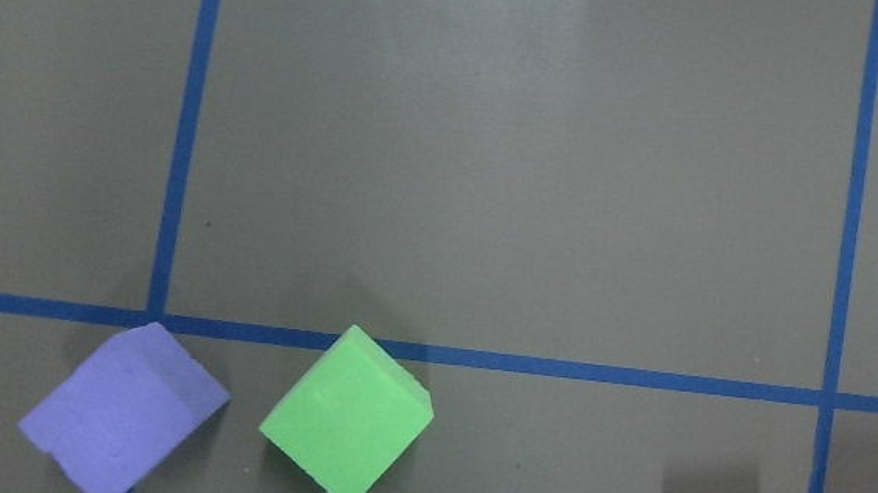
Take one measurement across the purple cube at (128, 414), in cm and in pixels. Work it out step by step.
Real size ≈ 5.8 cm
Opposite edges: (81, 364), (165, 454)
Apparent size = sqrt((165 - 81)^2 + (454 - 364)^2) = 123 px
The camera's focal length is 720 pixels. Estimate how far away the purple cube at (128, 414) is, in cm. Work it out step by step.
Depth = focal length * real size / apparent size = 720 * 5.8 / 123 = 34.0 cm
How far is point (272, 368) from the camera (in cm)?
40.4
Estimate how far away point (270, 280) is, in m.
0.405
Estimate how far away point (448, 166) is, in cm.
41.8
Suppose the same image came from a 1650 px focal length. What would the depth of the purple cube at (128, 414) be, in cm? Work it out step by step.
Depth = focal length * real size / apparent size = 1650 * 5.8 / 123 = 77.8 cm
